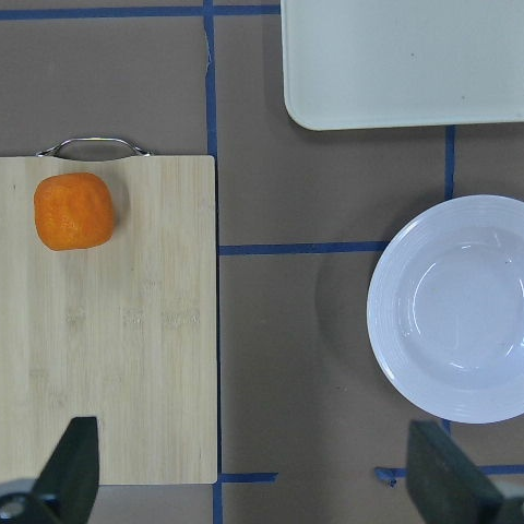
How far should the jaws open to grab the orange?
A: 94 millimeters B: 66 millimeters
Answer: B
Estimate how far from the lens the white round plate is.
A: 2168 millimeters B: 4442 millimeters C: 517 millimeters D: 1058 millimeters
Answer: C
Estimate how far from the lens the orange is.
A: 73 millimeters B: 238 millimeters C: 432 millimeters D: 131 millimeters
Answer: C
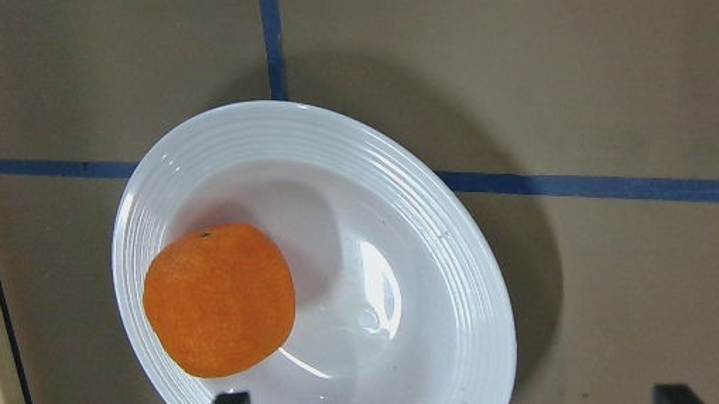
Estimate how far from the lens the orange is.
A: 304 millimeters B: 2830 millimeters C: 1345 millimeters D: 639 millimeters
Answer: A
Estimate how far from the lens the white round plate is.
A: 351 millimeters B: 1635 millimeters C: 757 millimeters
Answer: A
